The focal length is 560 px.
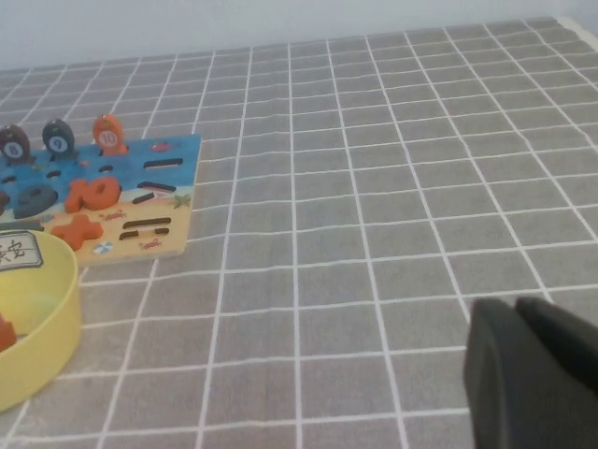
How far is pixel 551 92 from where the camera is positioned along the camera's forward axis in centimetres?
52.9

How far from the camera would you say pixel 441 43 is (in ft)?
2.18

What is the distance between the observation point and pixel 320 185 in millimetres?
444

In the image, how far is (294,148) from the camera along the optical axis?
1.631 feet

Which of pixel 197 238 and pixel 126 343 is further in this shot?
pixel 197 238

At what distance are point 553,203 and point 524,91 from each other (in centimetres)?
18.7

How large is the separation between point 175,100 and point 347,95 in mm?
187

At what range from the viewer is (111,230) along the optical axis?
1.358ft

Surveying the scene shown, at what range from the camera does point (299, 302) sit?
0.34 meters

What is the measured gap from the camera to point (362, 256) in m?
0.37

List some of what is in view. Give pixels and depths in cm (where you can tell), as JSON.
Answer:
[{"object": "board", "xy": [167, 150], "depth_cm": 50.7}, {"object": "yellow bowl", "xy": [47, 318]}]

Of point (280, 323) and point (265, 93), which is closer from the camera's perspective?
point (280, 323)

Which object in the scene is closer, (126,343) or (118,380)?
(118,380)

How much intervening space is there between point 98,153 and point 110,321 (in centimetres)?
22.1

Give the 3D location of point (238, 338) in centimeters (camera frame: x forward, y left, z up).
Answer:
(32.2, 3.0, -6.1)

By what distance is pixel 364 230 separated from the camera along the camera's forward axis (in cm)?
39.1

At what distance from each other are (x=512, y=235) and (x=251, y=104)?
313mm

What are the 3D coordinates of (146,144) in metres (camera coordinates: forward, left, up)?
(0.521, 0.133, 0.080)
